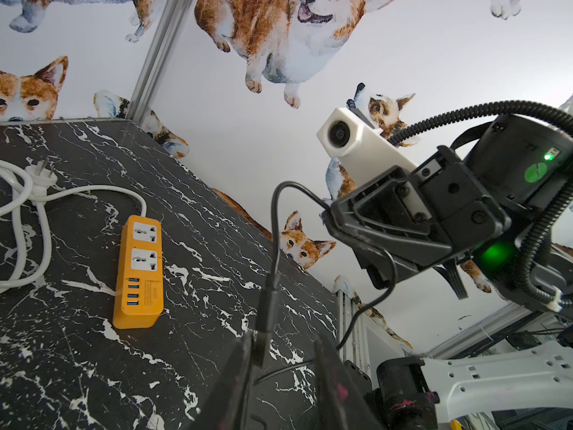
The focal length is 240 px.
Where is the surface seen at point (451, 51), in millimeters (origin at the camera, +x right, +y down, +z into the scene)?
(317, -296, 458)

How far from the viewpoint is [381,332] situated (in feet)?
2.22

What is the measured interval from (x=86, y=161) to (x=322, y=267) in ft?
1.93

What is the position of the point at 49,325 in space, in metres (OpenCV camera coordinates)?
(-0.256, 0.113, 0.262)

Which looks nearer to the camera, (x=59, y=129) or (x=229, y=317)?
(x=229, y=317)

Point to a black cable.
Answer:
[275, 238]

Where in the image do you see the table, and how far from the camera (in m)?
(42, 353), 0.245 m

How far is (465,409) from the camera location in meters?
0.33

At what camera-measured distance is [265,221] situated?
68.9cm

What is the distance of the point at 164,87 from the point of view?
2.034 feet

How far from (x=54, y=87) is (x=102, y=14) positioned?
0.517 feet

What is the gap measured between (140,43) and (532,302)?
76.4cm

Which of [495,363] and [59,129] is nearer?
[495,363]

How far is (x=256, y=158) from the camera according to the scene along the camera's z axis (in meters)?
0.63

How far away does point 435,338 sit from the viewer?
2.197 ft

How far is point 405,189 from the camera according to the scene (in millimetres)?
161

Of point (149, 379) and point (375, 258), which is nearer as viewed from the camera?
point (375, 258)

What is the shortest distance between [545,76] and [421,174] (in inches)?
19.71

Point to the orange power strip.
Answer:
(139,275)

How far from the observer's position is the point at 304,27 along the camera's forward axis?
0.51 m
